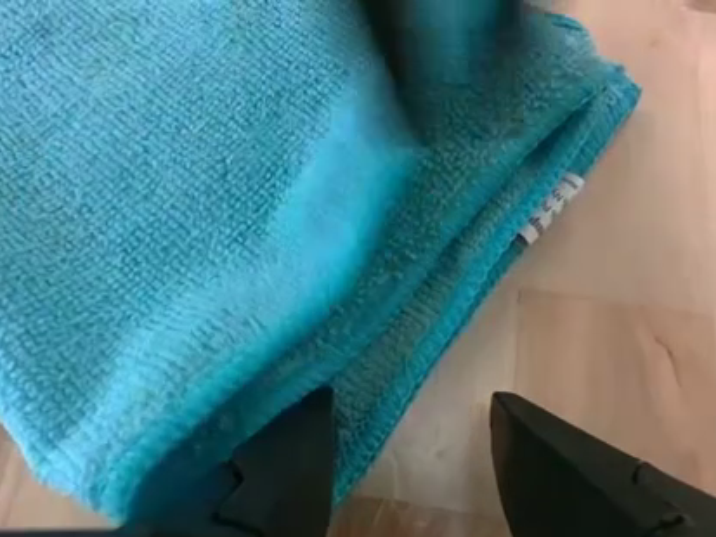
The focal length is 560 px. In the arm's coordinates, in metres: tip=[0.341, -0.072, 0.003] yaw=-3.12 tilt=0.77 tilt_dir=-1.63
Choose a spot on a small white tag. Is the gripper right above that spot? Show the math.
Small white tag: pixel (571, 182)
Where the gripper would land: (413, 414)
Offset right in the picture: about 0.034 m
Offset up in the picture: about 0.049 m
Picture right, in the arm's axes = (cos(yaw), sin(yaw)) = (cos(-3.12), sin(-3.12)) = (-1.000, -0.022)
Picture up, in the arm's axes = (-sin(yaw), cos(yaw)) = (0.022, -1.000)
Move = offset right * picture right + offset up * picture up = 0.034 * (-1.000, -0.022) + 0.049 * (0.022, -1.000) = (-0.033, -0.050) m
Goal = tip + move = (0.341, -0.072) + (-0.033, -0.050) = (0.308, -0.122) m
Distance to move = sqrt((-0.033)^2 + (-0.050)^2) = 0.060 m
Lined up (within 0.02 m)? 0.060 >= 0.02, so no
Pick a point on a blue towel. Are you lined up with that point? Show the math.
Blue towel: pixel (186, 200)
Where the gripper would land: (413, 414)
Offset right in the picture: about -0.046 m
Offset up in the picture: about 0.038 m
Picture right, in the arm's axes = (cos(yaw), sin(yaw)) = (cos(-3.12), sin(-3.12)) = (-1.000, -0.022)
Picture up, in the arm's axes = (-sin(yaw), cos(yaw)) = (0.022, -1.000)
Move = offset right * picture right + offset up * picture up = -0.046 * (-1.000, -0.022) + 0.038 * (0.022, -1.000) = (0.047, -0.037) m
Goal = tip + move = (0.341, -0.072) + (0.047, -0.037) = (0.388, -0.109) m
Distance to move = sqrt(0.047^2 + (-0.037)^2) = 0.060 m
Lined up (within 0.02 m)? 0.060 >= 0.02, so no
